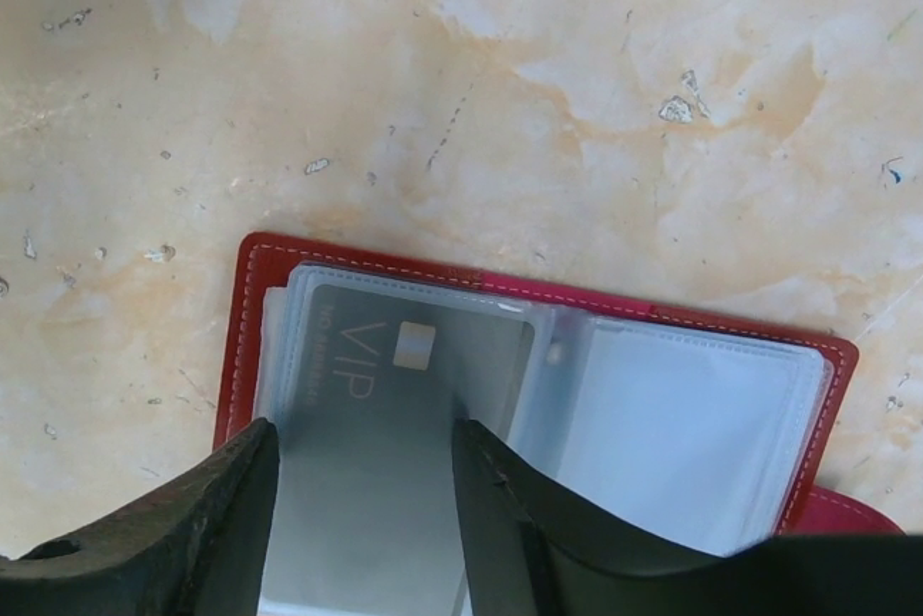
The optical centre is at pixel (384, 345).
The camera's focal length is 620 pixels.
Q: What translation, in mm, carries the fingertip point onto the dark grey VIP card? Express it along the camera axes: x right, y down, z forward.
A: (10, -16, -2)
